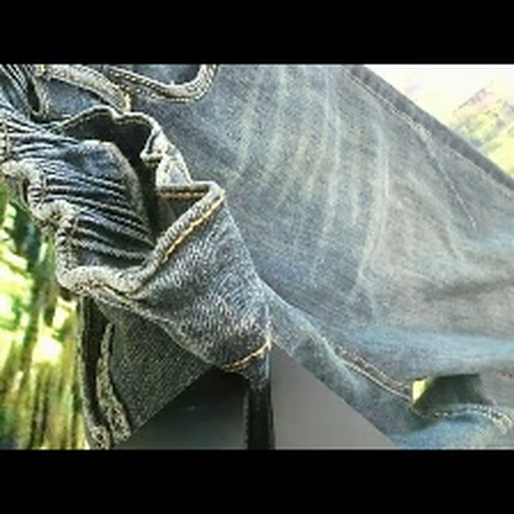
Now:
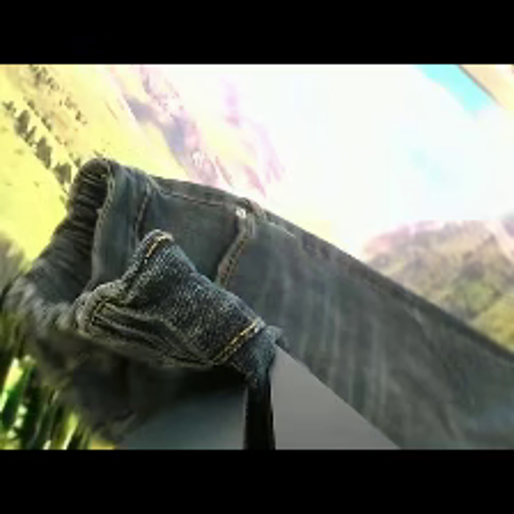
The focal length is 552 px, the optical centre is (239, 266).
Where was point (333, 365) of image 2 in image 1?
[334, 173]
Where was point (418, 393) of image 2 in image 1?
[421, 211]
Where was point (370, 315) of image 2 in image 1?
[373, 125]
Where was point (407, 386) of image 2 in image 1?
[410, 203]
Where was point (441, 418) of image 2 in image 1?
[443, 238]
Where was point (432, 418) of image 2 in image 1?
[434, 238]
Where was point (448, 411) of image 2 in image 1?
[450, 232]
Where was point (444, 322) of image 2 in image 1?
[449, 141]
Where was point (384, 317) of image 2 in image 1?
[387, 129]
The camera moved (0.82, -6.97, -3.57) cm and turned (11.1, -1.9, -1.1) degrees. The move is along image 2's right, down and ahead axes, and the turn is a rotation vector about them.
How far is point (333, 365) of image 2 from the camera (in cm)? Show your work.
In image 1: (334, 173)
Lens distortion: small
With the camera's turn undone = (334, 173) rotated by (-11.1, 1.9, 1.1) degrees = (352, 283)
Disparity in y = 283 - 365 = -82 px
Pixels from centre = 283 - 266 = 17 px
Depth = (focal length * move down - pixels from centre * move ahead) / disparity = (552 * (-6.97) - 17 * (-3.57)) / (-82) = (-3847.44 - (-60.69)) / (-82) = -3786.75 / (-82) = 46.2 cm
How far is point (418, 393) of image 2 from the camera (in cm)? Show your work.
In image 1: (421, 211)
Lens distortion: small
With the camera's turn undone = (421, 211) rotated by (-11.1, 1.9, 1.1) degrees = (442, 322)
Disparity in y = 322 - 393 = -71 px
Pixels from centre = 322 - 266 = 56 px
Depth = (focal length * move down - pixels from centre * move ahead) / disparity = (552 * (-6.97) - 56 * (-3.57)) / (-71) = (-3847.44 - (-199.92)) / (-71) = -3647.52 / (-71) = 51.4 cm
